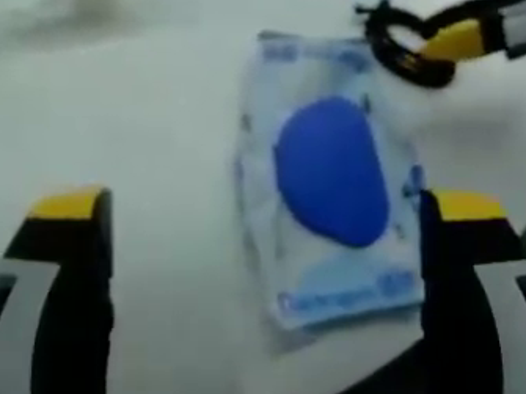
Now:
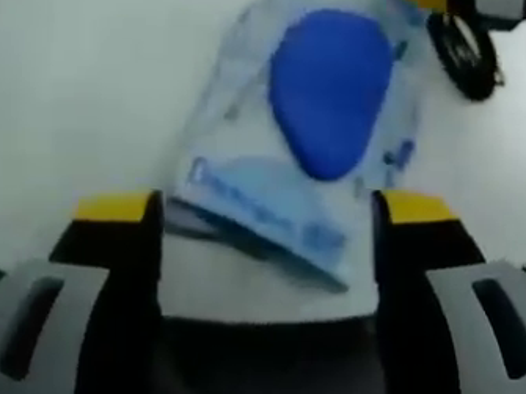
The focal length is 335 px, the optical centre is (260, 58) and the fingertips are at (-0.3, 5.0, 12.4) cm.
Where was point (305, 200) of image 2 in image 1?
[367, 266]
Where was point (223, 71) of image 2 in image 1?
[252, 223]
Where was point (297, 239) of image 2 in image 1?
[379, 296]
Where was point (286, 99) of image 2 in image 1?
[309, 209]
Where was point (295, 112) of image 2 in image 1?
[322, 213]
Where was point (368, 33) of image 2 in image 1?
[336, 107]
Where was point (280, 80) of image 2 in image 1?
[295, 199]
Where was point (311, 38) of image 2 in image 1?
[297, 146]
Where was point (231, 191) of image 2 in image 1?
[315, 300]
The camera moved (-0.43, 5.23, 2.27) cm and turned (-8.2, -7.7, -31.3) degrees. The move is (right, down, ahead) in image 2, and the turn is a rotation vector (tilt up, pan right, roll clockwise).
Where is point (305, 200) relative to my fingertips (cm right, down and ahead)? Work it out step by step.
Same point in image 1: (367, 266)
Lens distortion: too large to triangulate
Estimated depth ≈ 15.3 cm
Right of the camera ≈ 2.2 cm
Down from the camera ≈ 7.0 cm
From the fingertips = (right, down, depth) - fingertips = (2.2, 7.0, 15.3) - (-0.3, 5.0, 12.4) = (2.5, 2.0, 2.9) cm
Would the fingertips close on that exact spot? no
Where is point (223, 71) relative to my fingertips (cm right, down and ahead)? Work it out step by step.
Same point in image 1: (252, 223)
Lens distortion: too large to triangulate
Estimated depth ≈ 16.3 cm
Right of the camera = (x - centre x) * depth / focal length = (223 - 260) * 16.3 / 335 = -1.8 cm
Down from the camera = (y - centre y) * depth / focal length = (71 - 58) * 16.3 / 335 = 0.6 cm
From the fingertips = (right, down, depth) - fingertips = (-1.8, 0.6, 16.3) - (-0.3, 5.0, 12.4) = (-1.5, -4.4, 3.9) cm
Would the fingertips close on that exact spot? no
